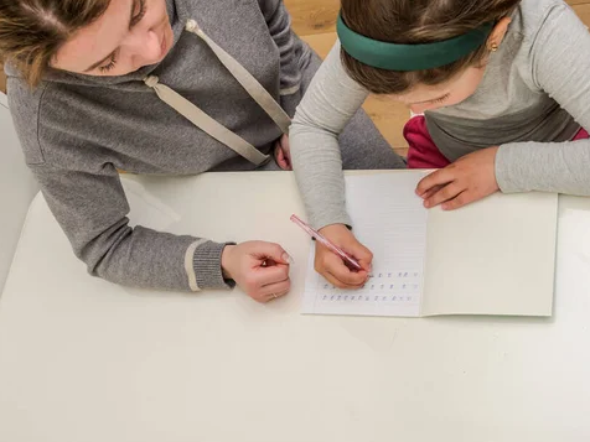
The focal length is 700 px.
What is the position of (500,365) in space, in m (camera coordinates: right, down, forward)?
(0.22, 0.16, 0.75)

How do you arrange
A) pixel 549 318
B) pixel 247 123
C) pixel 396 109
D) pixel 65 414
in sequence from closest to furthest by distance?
pixel 549 318, pixel 65 414, pixel 247 123, pixel 396 109

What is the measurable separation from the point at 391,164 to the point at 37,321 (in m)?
0.62

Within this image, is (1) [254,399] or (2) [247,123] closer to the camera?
(1) [254,399]

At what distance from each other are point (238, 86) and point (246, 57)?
0.05 metres

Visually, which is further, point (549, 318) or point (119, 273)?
point (119, 273)

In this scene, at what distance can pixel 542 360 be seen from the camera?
28.9 inches

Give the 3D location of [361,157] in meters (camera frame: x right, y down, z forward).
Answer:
(0.11, -0.11, 1.18)

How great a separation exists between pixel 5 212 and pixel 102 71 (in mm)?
672

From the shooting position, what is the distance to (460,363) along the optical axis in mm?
766

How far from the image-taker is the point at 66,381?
94 cm

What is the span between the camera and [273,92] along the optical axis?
3.73ft

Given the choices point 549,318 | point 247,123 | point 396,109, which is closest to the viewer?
point 549,318

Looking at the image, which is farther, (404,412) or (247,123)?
(247,123)

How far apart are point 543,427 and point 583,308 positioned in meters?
0.14

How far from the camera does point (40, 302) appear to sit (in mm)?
1027

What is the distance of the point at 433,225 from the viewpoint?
86 cm

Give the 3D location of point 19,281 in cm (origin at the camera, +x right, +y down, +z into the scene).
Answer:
(-41, 9, 106)

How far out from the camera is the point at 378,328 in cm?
83

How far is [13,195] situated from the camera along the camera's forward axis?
1.42 metres

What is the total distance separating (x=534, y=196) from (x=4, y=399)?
2.46 ft

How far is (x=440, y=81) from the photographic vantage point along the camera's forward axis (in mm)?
712

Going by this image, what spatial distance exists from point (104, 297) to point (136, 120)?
26 centimetres
